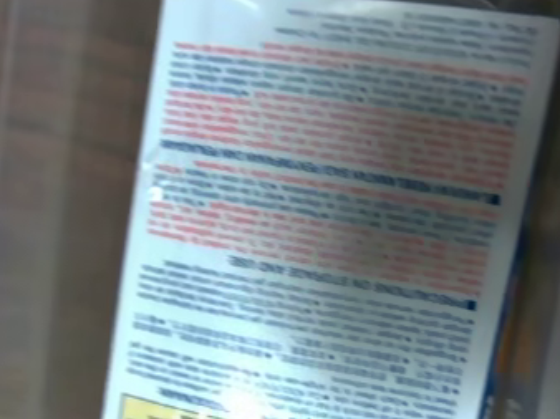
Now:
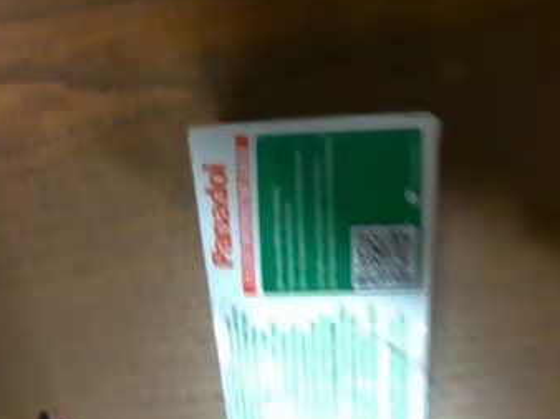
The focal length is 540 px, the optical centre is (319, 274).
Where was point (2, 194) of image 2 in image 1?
out of view
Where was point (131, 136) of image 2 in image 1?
out of view
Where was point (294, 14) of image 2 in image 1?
out of view
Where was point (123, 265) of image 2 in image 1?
out of view
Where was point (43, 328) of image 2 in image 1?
out of view
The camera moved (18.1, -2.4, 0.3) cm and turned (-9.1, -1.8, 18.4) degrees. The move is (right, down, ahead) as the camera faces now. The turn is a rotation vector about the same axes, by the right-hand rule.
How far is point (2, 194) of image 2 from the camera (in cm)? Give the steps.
Same point in image 1: out of view, so can't triangulate
Estimated depth ≈ 14.7 cm
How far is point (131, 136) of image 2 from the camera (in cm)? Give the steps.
Same point in image 1: out of view, so can't triangulate
Estimated depth ≈ 13.9 cm
